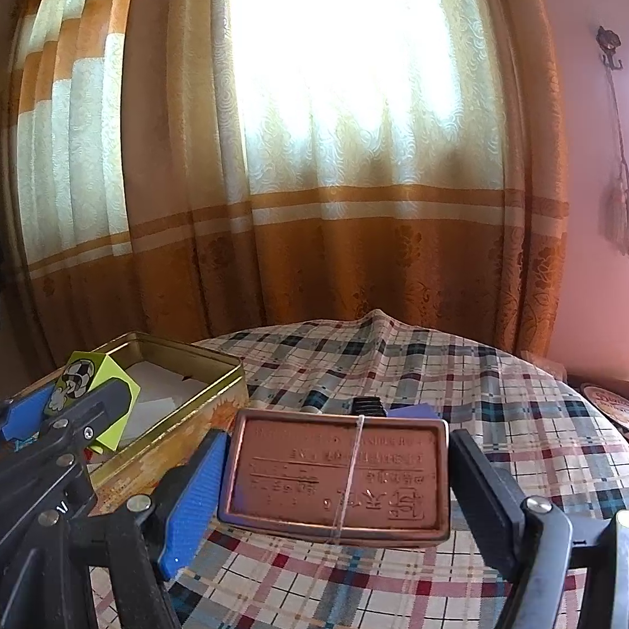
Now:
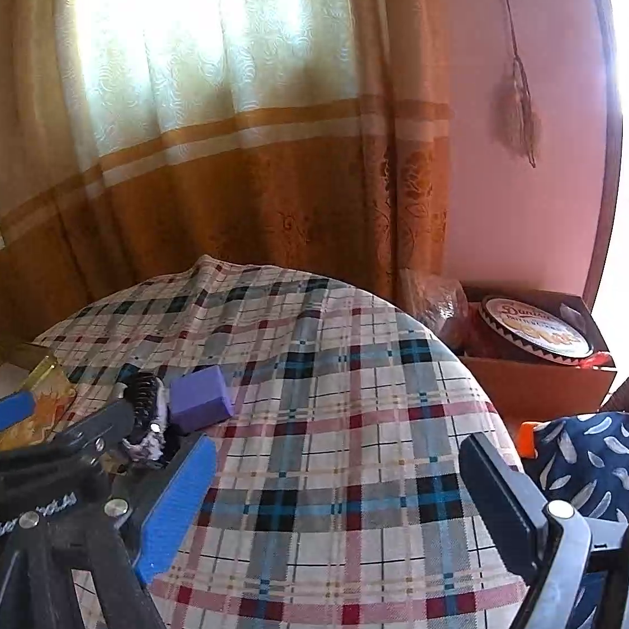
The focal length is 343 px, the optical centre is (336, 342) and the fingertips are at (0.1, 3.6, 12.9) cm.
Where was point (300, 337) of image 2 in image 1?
[488, 391]
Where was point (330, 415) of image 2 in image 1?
[526, 449]
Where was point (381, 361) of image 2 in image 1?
[555, 414]
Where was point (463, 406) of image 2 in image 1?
[615, 447]
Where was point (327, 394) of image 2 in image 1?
[520, 434]
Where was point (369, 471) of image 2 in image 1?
[564, 487]
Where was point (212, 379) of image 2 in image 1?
[429, 413]
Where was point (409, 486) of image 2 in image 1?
[592, 496]
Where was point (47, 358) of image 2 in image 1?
[237, 368]
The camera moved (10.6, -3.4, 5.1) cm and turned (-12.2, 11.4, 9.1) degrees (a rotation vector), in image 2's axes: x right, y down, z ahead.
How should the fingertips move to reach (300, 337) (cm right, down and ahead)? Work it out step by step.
In image 1: (488, 391)
Lens distortion: too large to triangulate
Depth ≈ 25.9 cm
Right of the camera = (x − centre x) × depth / focal length = (300 − 336) × 25.9 / 343 = -2.7 cm
Down from the camera = (y − centre y) × depth / focal length = (337 − 342) × 25.9 / 343 = -0.4 cm
Offset = (right, down, depth) − fingertips = (-2.7, -0.4, 25.9) − (0.1, 3.6, 12.9) = (-2.8, -4.0, 13.0) cm
Is that point where the fingertips would close? no
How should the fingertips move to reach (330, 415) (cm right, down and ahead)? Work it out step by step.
In image 1: (526, 449)
Lens distortion: too large to triangulate
Depth ≈ 20.2 cm
Right of the camera = (x − centre x) × depth / focal length = (330 − 336) × 20.2 / 343 = -0.4 cm
Down from the camera = (y − centre y) × depth / focal length = (415 − 342) × 20.2 / 343 = 4.3 cm
Offset = (right, down, depth) − fingertips = (-0.4, 4.3, 20.2) − (0.1, 3.6, 12.9) = (-0.5, 0.7, 7.3) cm
Is that point where the fingertips would close? no
